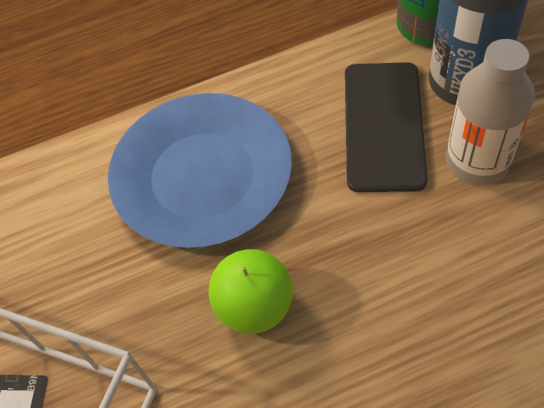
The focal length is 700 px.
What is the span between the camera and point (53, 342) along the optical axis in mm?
560

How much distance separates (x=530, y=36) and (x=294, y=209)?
0.294 m

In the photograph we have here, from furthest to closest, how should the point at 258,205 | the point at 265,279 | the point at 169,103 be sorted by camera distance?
the point at 169,103 > the point at 258,205 > the point at 265,279

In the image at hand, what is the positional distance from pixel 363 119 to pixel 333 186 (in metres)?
0.072

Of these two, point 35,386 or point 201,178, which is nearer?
point 35,386

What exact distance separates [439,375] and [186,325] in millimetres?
197

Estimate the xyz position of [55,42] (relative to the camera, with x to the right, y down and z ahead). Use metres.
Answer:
(-0.553, -0.412, 1.802)

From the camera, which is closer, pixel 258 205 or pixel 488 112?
pixel 488 112

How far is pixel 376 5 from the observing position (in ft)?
5.795

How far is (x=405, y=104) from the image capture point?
2.098 feet

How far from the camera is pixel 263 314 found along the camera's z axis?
0.509 meters

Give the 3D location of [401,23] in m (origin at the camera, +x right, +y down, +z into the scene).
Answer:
(0.125, -0.174, 0.677)

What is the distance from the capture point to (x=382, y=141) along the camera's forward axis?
621mm

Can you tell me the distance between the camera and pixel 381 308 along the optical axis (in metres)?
0.550

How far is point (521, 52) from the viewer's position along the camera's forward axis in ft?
1.645

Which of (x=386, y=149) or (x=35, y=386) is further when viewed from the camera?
(x=386, y=149)

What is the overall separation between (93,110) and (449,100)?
3.915ft

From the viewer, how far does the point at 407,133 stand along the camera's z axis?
2.043 ft

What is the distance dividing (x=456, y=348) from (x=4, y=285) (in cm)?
37.0

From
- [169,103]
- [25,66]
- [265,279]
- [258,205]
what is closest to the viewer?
[265,279]

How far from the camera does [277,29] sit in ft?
5.759

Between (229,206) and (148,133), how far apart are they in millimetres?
108

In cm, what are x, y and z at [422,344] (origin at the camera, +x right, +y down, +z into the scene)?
(11.3, 10.6, 53.2)
